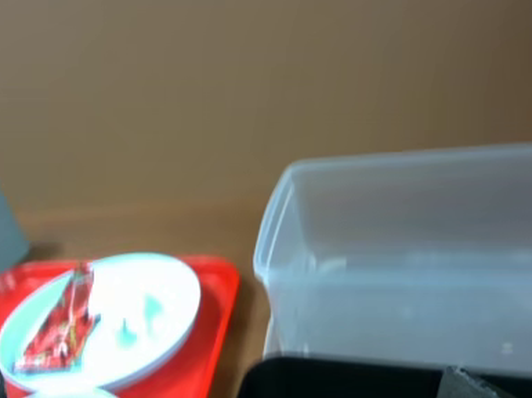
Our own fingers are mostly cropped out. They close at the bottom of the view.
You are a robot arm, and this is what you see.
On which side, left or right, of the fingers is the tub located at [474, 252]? right
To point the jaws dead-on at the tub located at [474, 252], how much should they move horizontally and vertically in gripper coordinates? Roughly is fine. 23 cm right / 12 cm down
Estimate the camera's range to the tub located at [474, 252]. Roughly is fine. 41 cm
